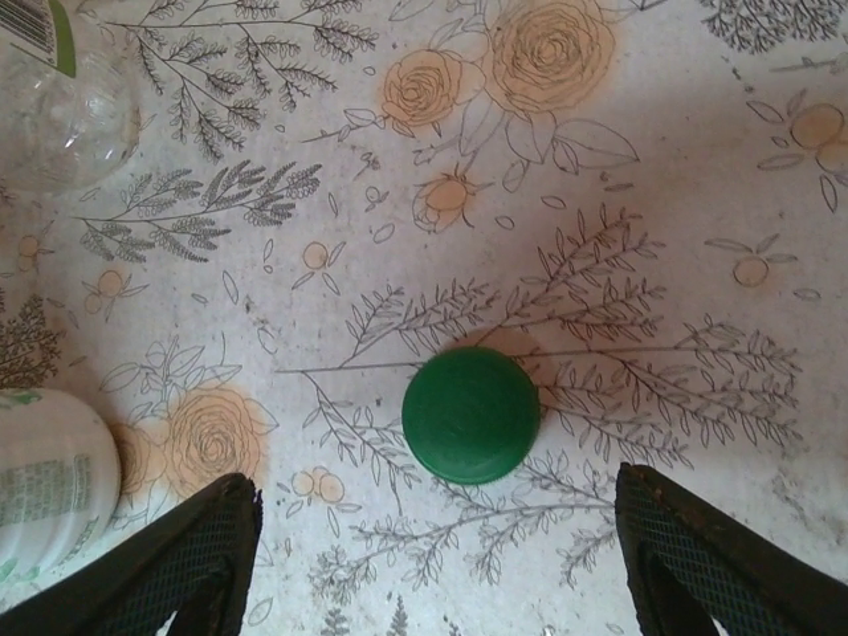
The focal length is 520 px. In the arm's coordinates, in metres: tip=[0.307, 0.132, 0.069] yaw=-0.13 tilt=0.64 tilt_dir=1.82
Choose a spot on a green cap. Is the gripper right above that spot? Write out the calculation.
Green cap: pixel (472, 411)
Spot straight below the gripper: (481, 459)
Error right in the image ≈ -0.003 m
Error up in the image ≈ 0.013 m
Image right, in the arm's axes = (cos(yaw), sin(yaw)) = (cos(-0.13), sin(-0.13)) = (0.992, -0.130)
Image up, in the arm's axes = (-sin(yaw), cos(yaw)) = (0.130, 0.992)
Move = error right · image right + error up · image up = -0.003 · (0.992, -0.130) + 0.013 · (0.130, 0.992) = (-0.001, 0.013) m
Goal = tip + move = (0.307, 0.132) + (-0.001, 0.013) = (0.306, 0.145) m
Length of the move = √((-0.001)² + 0.013²) = 0.013 m
Lined up (within 0.02 m)? 0.013 < 0.02, so yes
